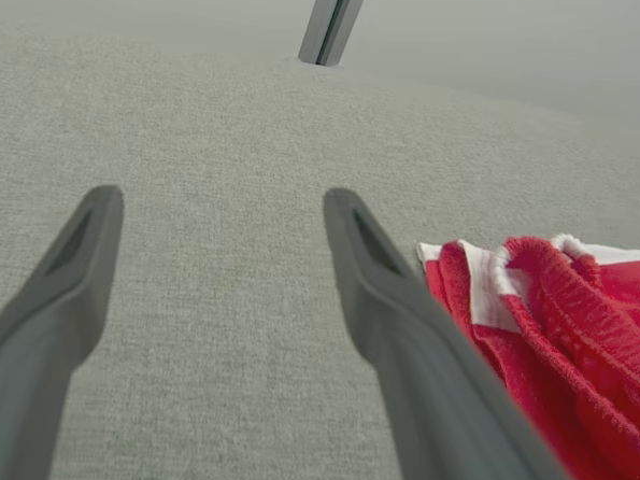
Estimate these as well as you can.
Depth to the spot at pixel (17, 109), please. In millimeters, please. 276 mm
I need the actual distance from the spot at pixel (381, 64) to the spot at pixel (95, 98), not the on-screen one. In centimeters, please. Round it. 55 cm
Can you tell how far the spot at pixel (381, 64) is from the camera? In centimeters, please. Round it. 77 cm
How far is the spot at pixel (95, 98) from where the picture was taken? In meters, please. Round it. 0.31 m
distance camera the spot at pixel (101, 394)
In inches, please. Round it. 7 in
